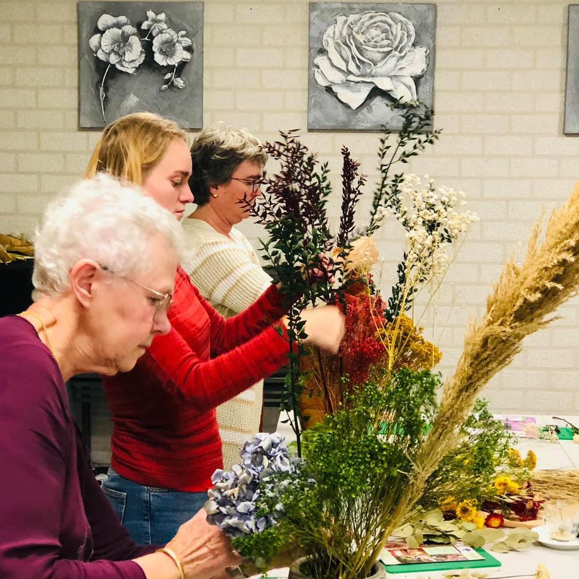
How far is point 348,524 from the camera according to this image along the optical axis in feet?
3.61

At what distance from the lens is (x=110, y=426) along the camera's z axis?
4.68 meters

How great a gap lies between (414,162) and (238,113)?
1037mm

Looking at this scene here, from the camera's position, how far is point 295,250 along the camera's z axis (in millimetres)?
1037

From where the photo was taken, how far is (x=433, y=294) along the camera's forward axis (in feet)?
3.72

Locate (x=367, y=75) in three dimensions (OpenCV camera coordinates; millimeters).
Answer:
(435, -1193, 4442)

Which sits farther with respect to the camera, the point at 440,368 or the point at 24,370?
the point at 440,368

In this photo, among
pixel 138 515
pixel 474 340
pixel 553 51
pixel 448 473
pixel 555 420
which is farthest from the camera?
pixel 553 51

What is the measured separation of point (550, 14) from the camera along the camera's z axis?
4.44 m

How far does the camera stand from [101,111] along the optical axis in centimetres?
455

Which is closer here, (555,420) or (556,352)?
(555,420)

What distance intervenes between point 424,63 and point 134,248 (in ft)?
11.9

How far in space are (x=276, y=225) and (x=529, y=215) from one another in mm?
3749

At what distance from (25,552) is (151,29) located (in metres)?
3.97

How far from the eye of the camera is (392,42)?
443 centimetres

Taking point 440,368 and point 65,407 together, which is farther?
point 440,368

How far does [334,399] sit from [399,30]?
3537 mm

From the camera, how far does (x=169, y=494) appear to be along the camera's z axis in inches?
70.7

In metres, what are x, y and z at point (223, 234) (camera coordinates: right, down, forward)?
(-0.21, -0.18, 2.57)

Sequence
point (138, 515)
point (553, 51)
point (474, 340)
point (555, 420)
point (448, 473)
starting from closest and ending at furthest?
1. point (474, 340)
2. point (448, 473)
3. point (138, 515)
4. point (555, 420)
5. point (553, 51)

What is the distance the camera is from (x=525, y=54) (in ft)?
14.7

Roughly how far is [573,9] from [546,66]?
33 cm

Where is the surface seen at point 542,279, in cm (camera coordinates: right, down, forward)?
(28, -1, 90)
